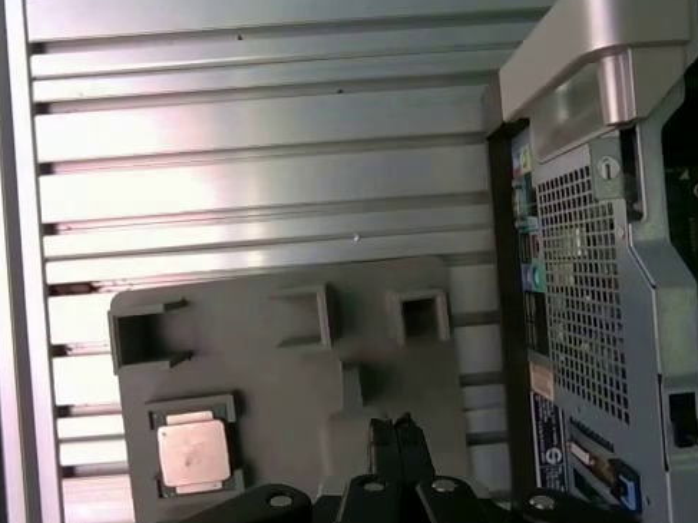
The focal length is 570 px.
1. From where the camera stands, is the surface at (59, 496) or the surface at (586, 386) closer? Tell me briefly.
The surface at (586, 386), I think.
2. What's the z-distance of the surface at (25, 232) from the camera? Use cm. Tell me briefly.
It's about 37.4 cm away.
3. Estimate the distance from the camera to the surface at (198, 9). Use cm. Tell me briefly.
It's roughly 37.5 cm from the lens.
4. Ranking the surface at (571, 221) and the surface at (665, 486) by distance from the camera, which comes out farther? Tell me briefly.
I'd go with the surface at (571, 221).
